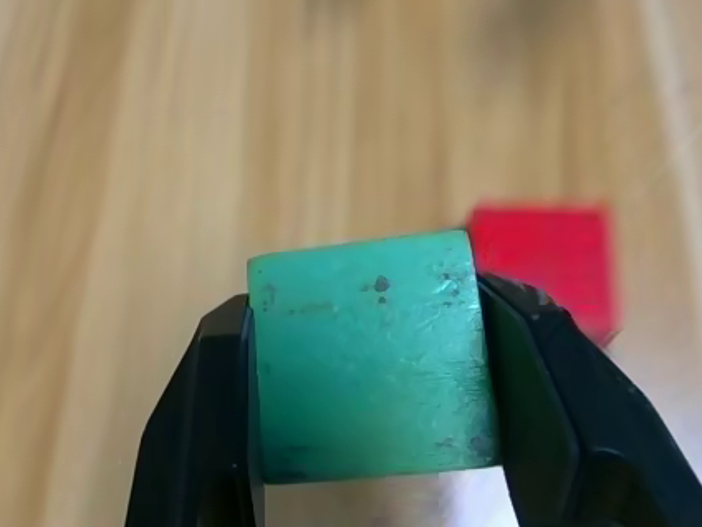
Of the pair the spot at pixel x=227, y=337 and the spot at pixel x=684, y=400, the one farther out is the spot at pixel x=684, y=400.
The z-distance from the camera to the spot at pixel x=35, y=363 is 22.1 cm.
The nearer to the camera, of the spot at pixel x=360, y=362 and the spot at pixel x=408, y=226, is the spot at pixel x=360, y=362.
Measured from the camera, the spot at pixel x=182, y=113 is 26.4 cm away.
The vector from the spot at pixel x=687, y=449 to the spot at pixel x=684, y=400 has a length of 1.5 cm.
